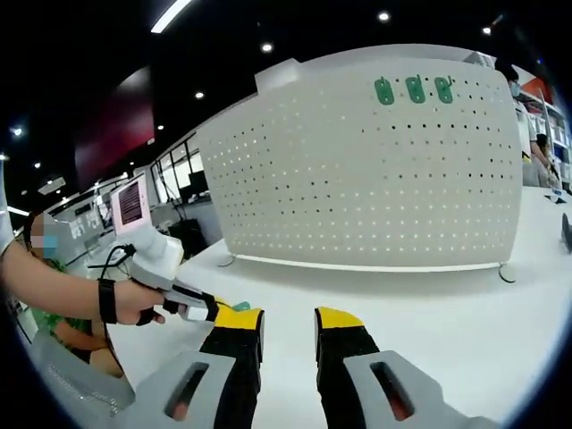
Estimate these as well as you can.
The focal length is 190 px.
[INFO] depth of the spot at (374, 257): 32.8 centimeters
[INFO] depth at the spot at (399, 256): 30.2 centimeters
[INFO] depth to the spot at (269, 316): 28.6 centimeters
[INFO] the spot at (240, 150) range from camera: 38.2 centimeters
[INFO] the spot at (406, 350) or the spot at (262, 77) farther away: the spot at (262, 77)
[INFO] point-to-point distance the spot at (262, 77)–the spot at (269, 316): 320.4 centimeters
